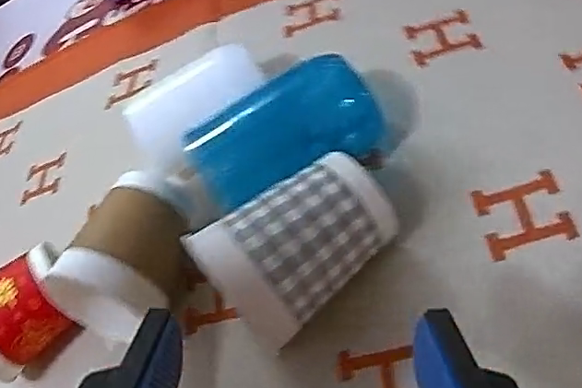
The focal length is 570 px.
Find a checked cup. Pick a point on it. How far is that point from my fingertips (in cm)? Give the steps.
Where the fingertips would meet: at (301, 330), depth ≈ 12.9 cm
Checked cup: at (304, 250), depth ≈ 24.8 cm
Forward = object depth - fingertip depth = 24.8 - 12.9 = 11.9 cm
Right of the fingertips ≈ 0.2 cm
Down from the fingertips ≈ -0.3 cm
Distance = √(forward² + right² + down²) = √(11.9² + 0.2² + (-0.3)²) = 11.9 cm
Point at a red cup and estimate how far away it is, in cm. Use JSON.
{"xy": [17, 320], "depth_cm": 30.4}
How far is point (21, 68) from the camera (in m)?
0.618
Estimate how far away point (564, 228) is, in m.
0.258
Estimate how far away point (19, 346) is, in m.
0.307
